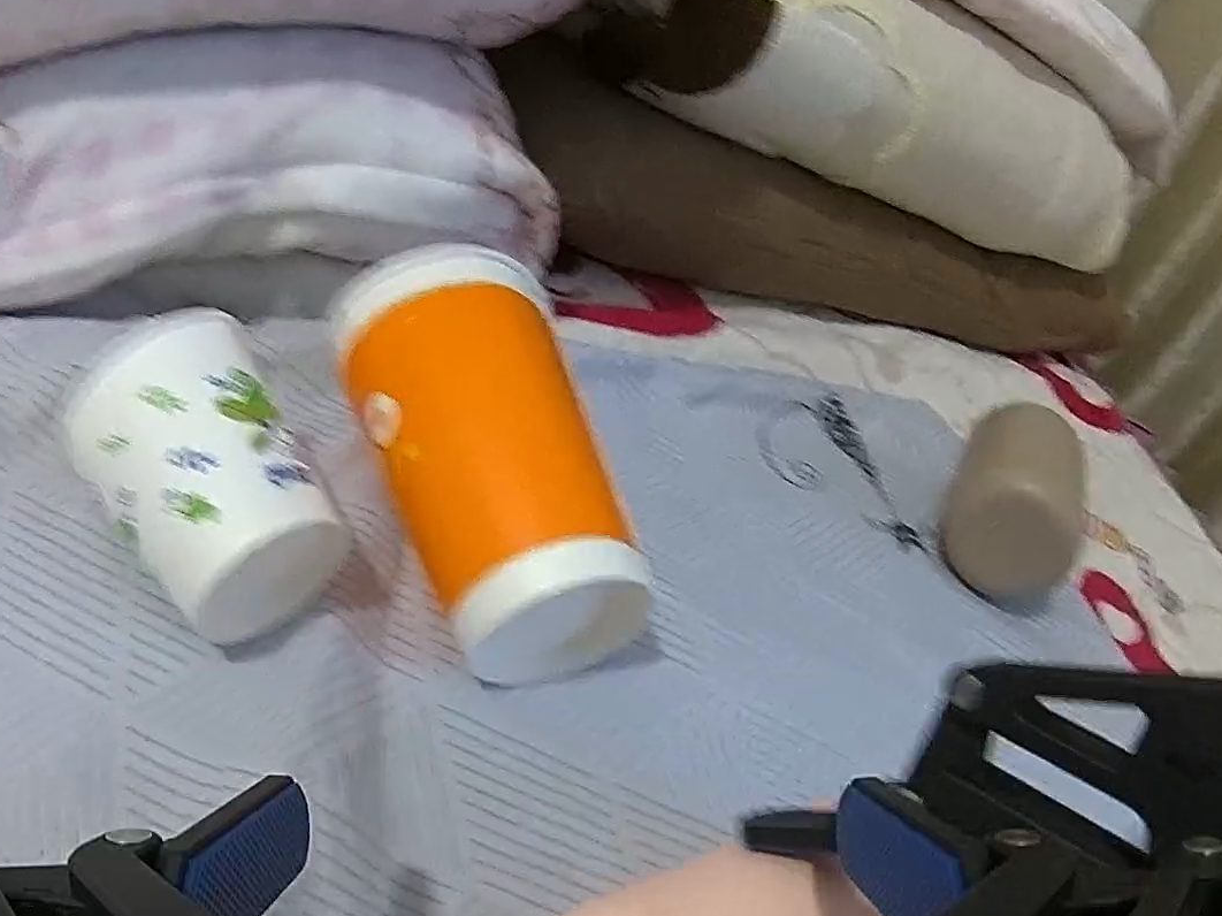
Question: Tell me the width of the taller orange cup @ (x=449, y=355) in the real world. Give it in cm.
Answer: 6.5 centimetres

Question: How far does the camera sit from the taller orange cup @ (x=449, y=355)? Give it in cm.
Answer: 26.6 centimetres

